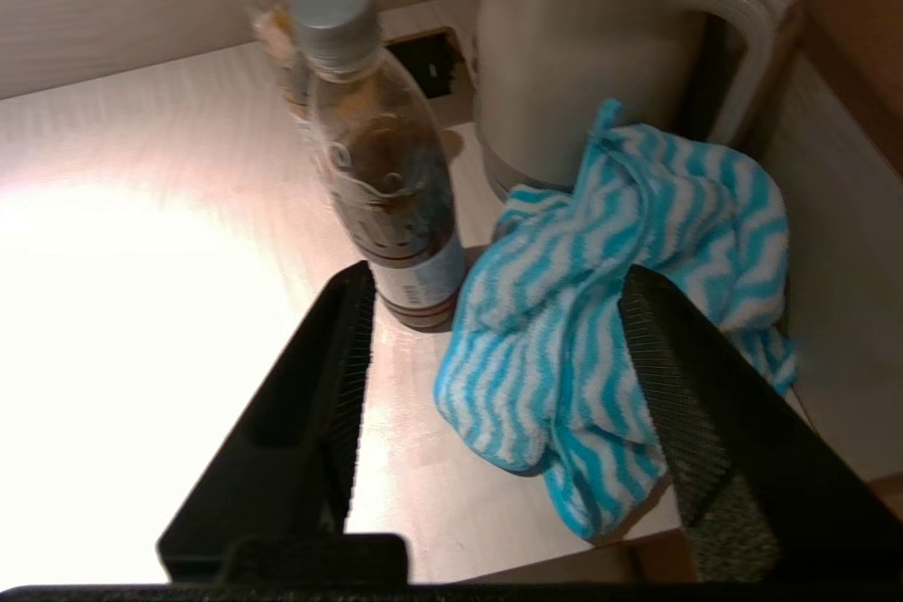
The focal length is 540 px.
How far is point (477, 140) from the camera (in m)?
0.466
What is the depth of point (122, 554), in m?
0.344
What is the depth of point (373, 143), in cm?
23.6
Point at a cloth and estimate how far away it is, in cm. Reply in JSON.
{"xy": [673, 207], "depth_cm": 24.4}
